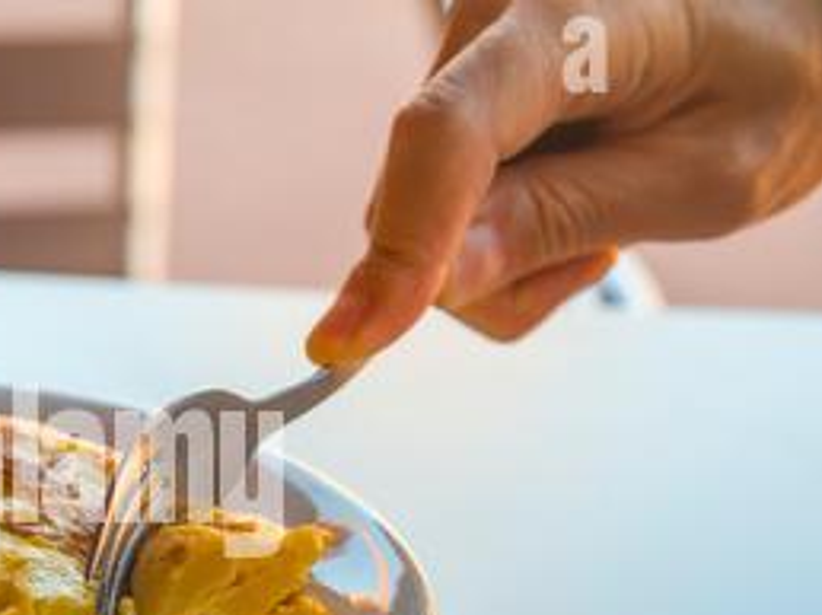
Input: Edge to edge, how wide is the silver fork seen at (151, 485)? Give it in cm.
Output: Approximately 2.0 centimetres.
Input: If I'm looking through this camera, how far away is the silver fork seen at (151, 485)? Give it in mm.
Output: Close to 484 millimetres.
